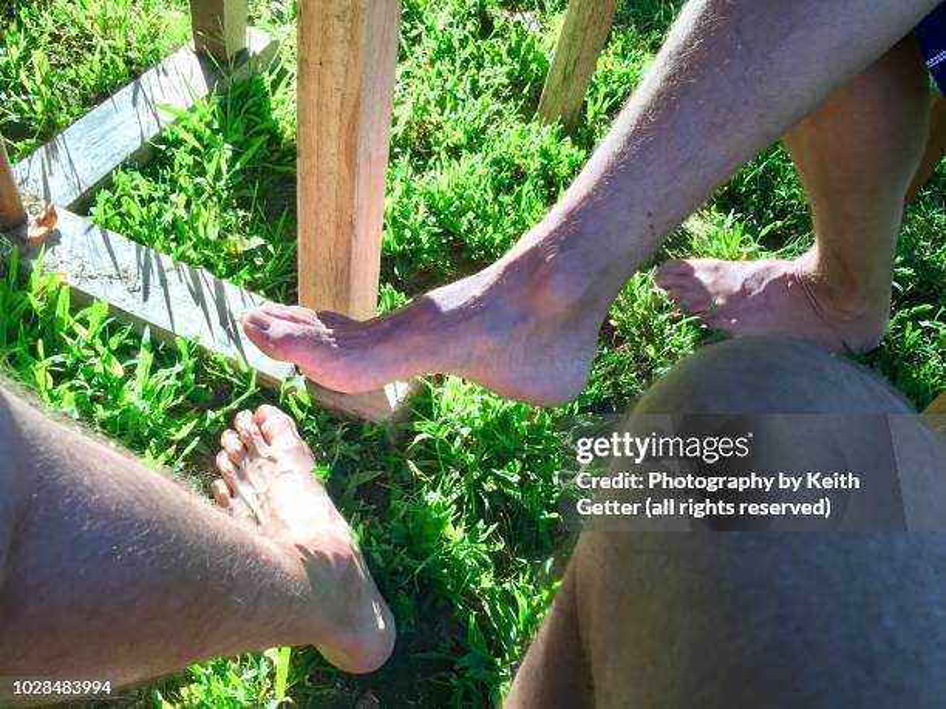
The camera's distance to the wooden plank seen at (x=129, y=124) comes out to one hundred twenty-nine centimetres.
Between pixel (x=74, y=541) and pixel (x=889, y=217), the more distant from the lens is pixel (x=889, y=217).
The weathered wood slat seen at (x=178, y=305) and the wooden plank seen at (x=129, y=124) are twenty-two centimetres apart.
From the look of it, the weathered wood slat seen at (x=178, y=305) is one hundred eighteen centimetres from the camera.
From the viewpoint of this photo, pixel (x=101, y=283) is one hundred nineteen centimetres away.
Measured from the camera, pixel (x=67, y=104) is one hundred thirty-three centimetres away.
